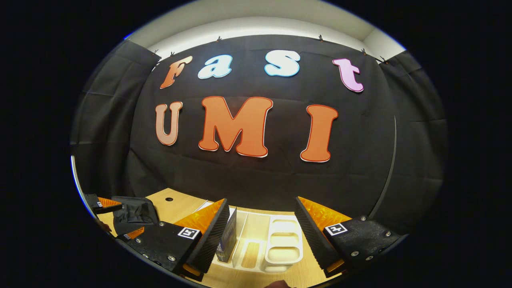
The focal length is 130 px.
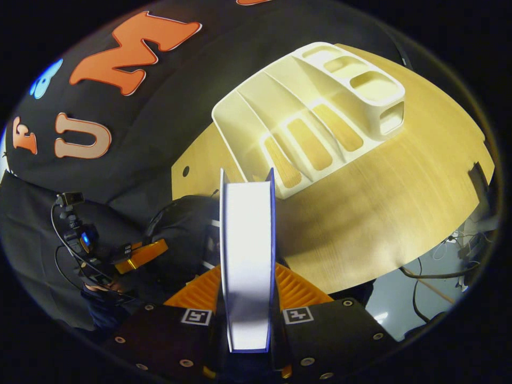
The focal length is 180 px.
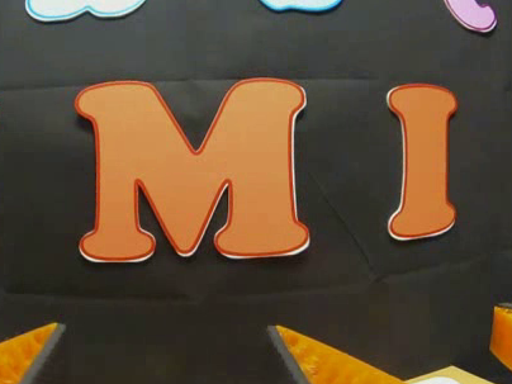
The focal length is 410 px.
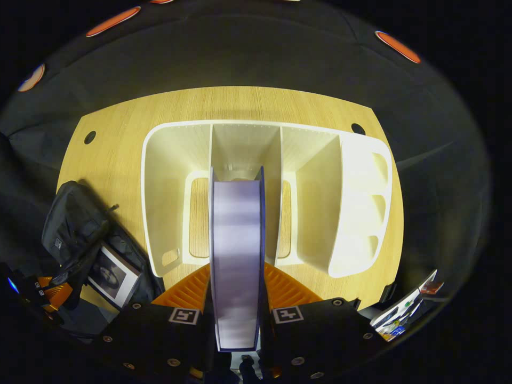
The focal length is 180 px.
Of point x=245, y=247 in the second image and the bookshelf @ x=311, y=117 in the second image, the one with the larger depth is the bookshelf @ x=311, y=117 in the second image.
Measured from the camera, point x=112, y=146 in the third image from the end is 524 millimeters away.
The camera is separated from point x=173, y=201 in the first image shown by 617 millimeters.
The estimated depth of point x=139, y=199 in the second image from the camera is 900 millimeters.
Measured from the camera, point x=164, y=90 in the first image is 629 millimeters away.
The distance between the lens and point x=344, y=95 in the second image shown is 233 millimeters.
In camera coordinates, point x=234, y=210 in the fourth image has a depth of 106 millimeters.
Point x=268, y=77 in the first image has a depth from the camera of 514 millimeters.
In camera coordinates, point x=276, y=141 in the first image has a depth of 559 millimeters.
